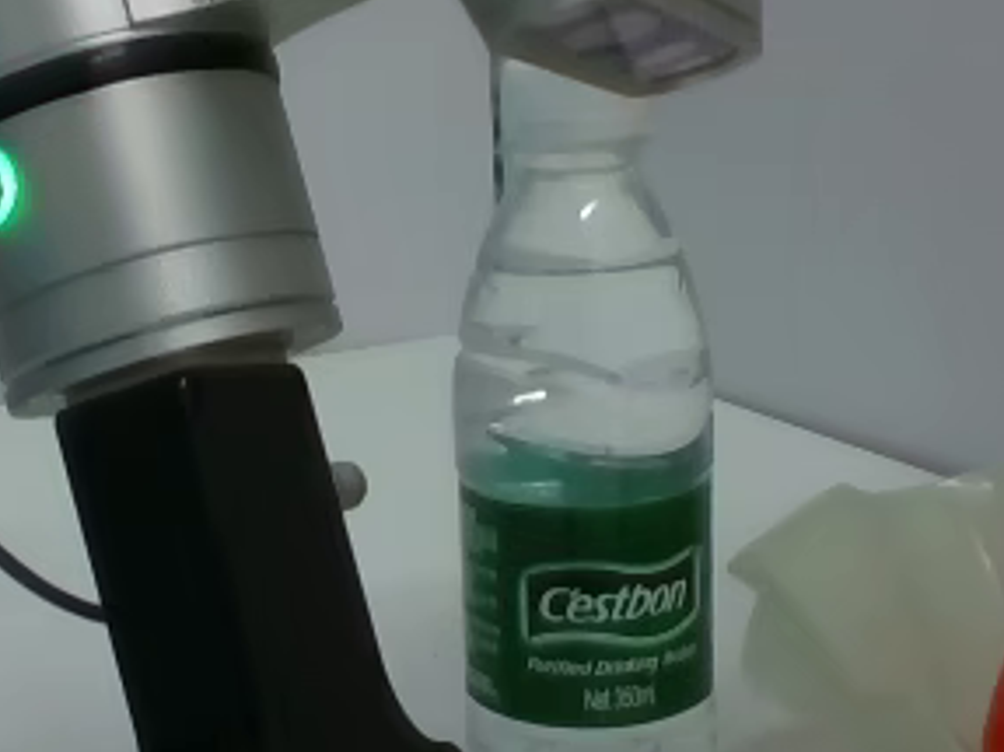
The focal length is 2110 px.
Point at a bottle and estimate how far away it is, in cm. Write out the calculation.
Pixel: (585, 396)
Edge pixels: (460, 447), (708, 447)
Size in the image = 708 − 460 = 248 px
Real size ≈ 5.5 cm
Distance from the camera = focal length × real size ÷ size in the image = 2110 × 5.5 ÷ 248 = 46.8 cm
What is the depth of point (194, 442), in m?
0.303
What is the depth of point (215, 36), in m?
0.311
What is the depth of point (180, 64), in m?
0.308
